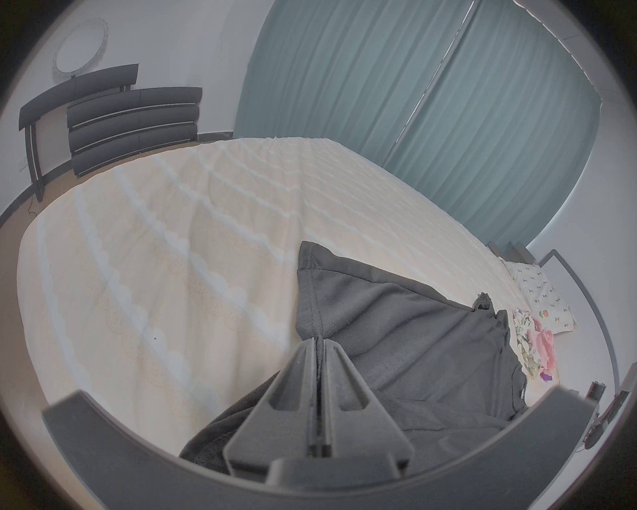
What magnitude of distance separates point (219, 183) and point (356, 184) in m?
0.395

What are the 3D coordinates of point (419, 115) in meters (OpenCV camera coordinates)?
(0.757, -1.032, 0.930)

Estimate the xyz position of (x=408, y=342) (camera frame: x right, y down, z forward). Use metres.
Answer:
(0.106, 0.102, 0.173)

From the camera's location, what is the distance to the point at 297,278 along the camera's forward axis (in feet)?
0.623

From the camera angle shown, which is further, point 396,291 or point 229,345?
point 396,291

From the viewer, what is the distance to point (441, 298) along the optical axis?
246 mm

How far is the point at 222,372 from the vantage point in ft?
0.333

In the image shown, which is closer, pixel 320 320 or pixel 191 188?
pixel 320 320

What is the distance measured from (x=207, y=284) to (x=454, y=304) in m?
0.375

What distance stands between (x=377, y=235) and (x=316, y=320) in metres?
0.241

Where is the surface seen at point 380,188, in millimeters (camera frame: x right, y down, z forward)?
(242, -254, 608)

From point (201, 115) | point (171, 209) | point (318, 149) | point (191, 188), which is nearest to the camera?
point (171, 209)

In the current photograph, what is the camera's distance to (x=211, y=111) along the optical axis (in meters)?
1.300

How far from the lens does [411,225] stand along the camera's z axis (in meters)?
0.462

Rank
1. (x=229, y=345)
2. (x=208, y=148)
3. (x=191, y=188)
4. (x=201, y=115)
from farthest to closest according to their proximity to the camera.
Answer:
(x=201, y=115) → (x=208, y=148) → (x=191, y=188) → (x=229, y=345)

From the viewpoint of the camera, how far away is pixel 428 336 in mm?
186

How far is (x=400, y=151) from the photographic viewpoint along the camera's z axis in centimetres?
114.5

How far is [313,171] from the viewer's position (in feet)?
1.485

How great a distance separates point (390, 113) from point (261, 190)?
4.499ft

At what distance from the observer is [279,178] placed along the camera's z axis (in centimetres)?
35.0

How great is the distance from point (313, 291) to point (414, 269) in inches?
8.97

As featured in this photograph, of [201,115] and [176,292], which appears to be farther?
[201,115]

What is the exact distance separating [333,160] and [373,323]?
65.5cm
